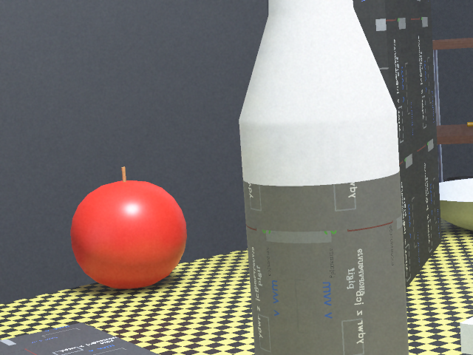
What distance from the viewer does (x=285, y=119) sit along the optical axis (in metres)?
0.393

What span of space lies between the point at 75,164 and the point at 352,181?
786 mm

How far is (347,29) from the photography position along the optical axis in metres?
0.401

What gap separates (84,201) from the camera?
0.755 meters

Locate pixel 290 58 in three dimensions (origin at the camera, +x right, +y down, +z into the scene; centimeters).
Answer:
(1.9, -4.3, 39.7)

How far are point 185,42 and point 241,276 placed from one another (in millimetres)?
506

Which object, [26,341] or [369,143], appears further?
[26,341]

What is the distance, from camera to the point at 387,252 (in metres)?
0.405

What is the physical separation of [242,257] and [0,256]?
1.158 ft

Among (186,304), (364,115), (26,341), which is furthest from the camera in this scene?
(186,304)

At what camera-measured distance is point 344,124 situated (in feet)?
1.281

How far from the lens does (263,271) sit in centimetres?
41.0

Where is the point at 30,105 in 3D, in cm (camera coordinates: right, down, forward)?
(-20.9, -7.3, 111.4)

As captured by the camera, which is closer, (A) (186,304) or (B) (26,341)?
(B) (26,341)

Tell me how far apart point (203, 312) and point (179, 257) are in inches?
3.20

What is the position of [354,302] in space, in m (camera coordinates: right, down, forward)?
(0.043, 0.045, 0.399)

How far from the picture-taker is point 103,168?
1172 mm

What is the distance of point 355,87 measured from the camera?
1.296ft

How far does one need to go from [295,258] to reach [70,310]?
1.136ft

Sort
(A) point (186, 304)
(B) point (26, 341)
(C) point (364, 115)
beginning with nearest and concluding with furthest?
(C) point (364, 115) → (B) point (26, 341) → (A) point (186, 304)

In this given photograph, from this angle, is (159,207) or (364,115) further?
(159,207)

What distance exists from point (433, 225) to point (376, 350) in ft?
1.389

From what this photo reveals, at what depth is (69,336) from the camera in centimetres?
61.3
